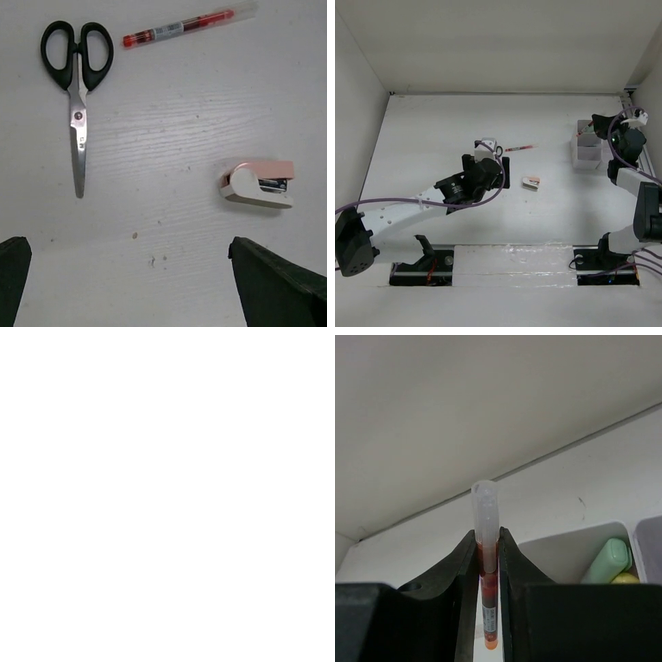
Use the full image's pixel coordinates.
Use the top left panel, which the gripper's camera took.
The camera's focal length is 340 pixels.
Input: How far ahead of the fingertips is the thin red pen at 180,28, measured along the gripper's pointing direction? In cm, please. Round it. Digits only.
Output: 25
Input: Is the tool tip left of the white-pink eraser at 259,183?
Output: yes
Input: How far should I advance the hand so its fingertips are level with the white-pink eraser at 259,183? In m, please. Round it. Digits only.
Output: 0.12
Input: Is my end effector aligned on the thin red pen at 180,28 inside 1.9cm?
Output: no
